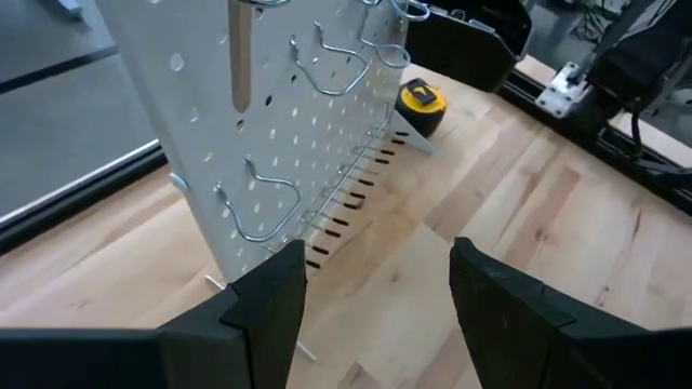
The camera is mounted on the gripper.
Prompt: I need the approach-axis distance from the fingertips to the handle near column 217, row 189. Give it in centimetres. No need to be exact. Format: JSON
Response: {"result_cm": 10}

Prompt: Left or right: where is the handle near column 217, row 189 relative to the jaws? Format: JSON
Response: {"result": "left"}

